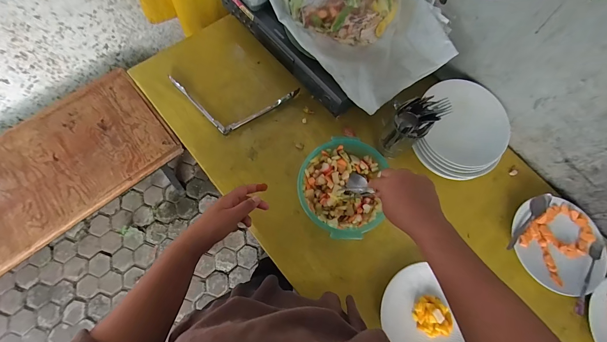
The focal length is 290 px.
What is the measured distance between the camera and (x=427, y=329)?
55.6cm

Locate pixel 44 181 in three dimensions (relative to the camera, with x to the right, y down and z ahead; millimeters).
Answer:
(-777, 31, 866)

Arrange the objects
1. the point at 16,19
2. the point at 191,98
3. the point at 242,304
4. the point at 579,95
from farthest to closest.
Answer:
the point at 16,19 → the point at 191,98 → the point at 579,95 → the point at 242,304

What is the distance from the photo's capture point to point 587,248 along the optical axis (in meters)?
0.619

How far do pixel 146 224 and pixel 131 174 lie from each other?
535mm

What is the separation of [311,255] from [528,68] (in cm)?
56.3

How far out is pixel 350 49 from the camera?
60.4cm

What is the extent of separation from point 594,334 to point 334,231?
0.552 meters

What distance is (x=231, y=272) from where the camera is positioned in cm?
130.6

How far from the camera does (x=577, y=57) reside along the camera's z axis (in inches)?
19.02

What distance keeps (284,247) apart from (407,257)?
25.4 centimetres

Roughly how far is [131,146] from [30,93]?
41.2 centimetres

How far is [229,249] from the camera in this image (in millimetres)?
1324

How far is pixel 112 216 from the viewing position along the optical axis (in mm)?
1344

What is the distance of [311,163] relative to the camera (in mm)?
598

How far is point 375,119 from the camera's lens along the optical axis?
2.101 ft

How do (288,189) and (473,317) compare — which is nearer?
(473,317)

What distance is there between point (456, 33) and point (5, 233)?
129.6 centimetres

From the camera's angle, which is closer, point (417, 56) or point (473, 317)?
point (473, 317)

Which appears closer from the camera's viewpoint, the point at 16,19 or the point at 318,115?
the point at 318,115

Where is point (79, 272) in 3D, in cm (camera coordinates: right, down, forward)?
(-98.9, 44.6, 127.3)

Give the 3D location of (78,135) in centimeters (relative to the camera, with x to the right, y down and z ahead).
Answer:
(-71.0, -11.1, 91.1)

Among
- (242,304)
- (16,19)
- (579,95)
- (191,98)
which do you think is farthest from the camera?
(16,19)
